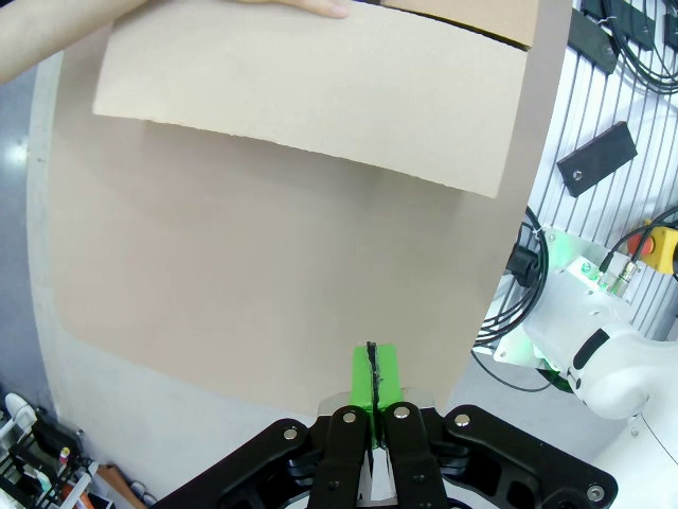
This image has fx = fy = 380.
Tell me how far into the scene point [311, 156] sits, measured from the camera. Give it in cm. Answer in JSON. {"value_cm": 38.9}
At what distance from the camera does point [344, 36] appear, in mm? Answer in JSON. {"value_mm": 245}
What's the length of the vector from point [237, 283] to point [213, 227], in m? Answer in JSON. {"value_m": 0.073}
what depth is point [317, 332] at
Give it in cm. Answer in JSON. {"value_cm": 45.6}
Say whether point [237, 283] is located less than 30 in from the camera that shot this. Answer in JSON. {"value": true}
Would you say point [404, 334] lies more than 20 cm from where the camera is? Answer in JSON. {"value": true}
